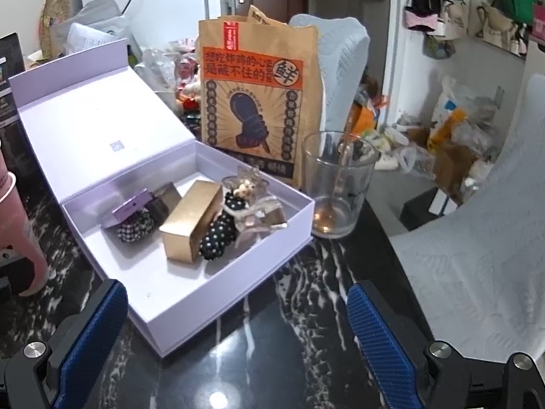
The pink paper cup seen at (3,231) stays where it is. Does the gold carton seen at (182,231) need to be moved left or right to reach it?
Left.
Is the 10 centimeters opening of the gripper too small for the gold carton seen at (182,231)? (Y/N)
N.
